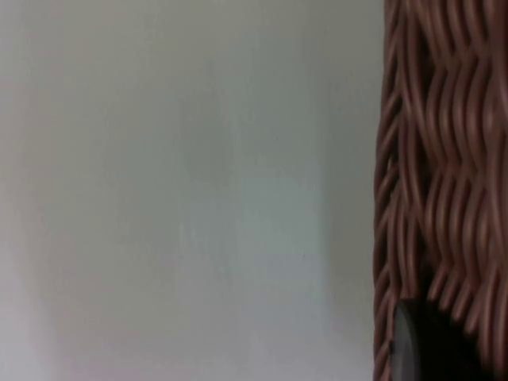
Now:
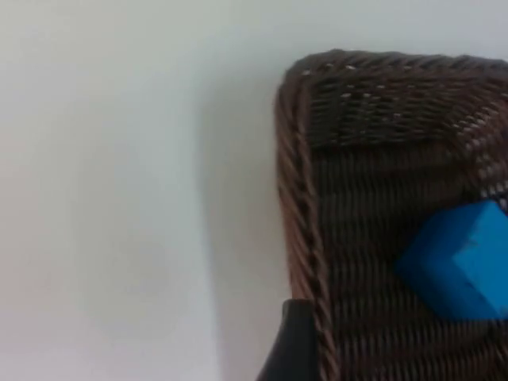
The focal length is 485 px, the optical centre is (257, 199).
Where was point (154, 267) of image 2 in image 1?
[160, 58]
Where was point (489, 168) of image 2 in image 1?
out of view
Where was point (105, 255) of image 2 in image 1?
[104, 28]
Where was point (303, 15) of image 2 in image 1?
out of view
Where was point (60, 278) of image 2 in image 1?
[45, 40]
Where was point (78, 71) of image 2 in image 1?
out of view
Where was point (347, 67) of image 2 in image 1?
out of view
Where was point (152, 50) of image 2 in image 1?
out of view
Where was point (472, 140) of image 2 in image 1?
out of view
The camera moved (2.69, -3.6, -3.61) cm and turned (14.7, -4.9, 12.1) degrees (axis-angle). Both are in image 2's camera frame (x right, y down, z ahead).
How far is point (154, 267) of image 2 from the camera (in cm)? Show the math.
Same point in image 1: (160, 58)
Lens distortion: small
With the camera's turn undone = (160, 58) rotated by (-14.7, 4.9, -12.1) degrees = (192, 204)
Parallax in y = 204 - 267 = -63 px
Pixels from centre = 204 - 199 = 5 px
Depth = (focal length × move down - pixels from centre × move ahead) / parallax = (485 × (-3.6) - 5 × (-3.61)) / (-63) = (-1746 - (-18.05)) / (-63) = -1727.95 / (-63) = 27.4 cm
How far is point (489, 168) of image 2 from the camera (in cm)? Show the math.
Same point in image 1: out of view, so can't triangulate
Estimated depth ≈ 34.0 cm
